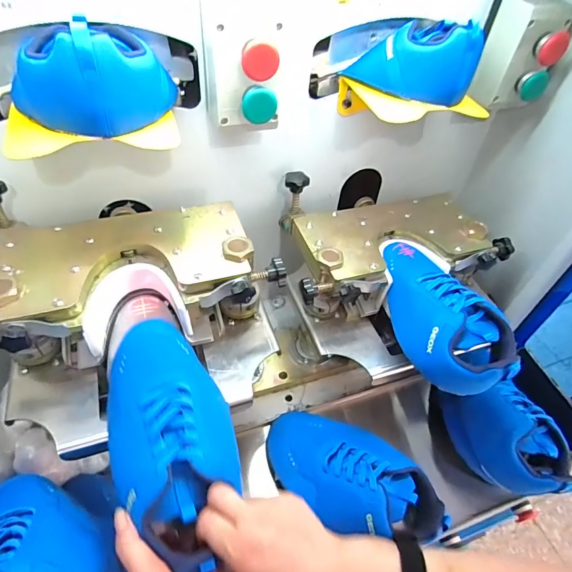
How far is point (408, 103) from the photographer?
0.470 m

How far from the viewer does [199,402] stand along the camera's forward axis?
41.2 centimetres

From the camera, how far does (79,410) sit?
19.07 inches

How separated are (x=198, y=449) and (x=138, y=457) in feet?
0.185

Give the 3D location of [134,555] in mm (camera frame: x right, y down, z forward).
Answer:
(-128, 227, 336)

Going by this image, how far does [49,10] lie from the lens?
1.244 ft

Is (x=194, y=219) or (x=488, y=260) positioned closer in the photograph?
(x=194, y=219)

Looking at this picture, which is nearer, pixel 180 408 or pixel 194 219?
pixel 180 408

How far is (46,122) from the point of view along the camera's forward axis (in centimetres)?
36.4

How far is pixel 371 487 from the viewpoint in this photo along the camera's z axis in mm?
505

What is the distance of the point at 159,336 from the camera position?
44.8 centimetres

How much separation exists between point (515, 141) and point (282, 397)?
1.853 ft

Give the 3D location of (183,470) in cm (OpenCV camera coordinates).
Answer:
(-9.6, 17.2, 37.2)

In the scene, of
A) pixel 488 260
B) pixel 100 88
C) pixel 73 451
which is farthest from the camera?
pixel 488 260

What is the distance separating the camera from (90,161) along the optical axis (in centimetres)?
50.2

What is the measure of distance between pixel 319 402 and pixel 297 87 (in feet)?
1.590

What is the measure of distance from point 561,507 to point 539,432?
3.675ft

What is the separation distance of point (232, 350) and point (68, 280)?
0.669 ft

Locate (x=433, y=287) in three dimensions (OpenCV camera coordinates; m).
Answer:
(0.194, 0.001, 0.526)

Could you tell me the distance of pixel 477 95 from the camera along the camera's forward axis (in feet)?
1.872

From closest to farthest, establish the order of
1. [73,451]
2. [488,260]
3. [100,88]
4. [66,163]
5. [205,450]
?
1. [100,88]
2. [205,450]
3. [73,451]
4. [66,163]
5. [488,260]

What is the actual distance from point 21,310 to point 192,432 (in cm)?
21.0

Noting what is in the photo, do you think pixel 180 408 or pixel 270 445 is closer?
pixel 180 408
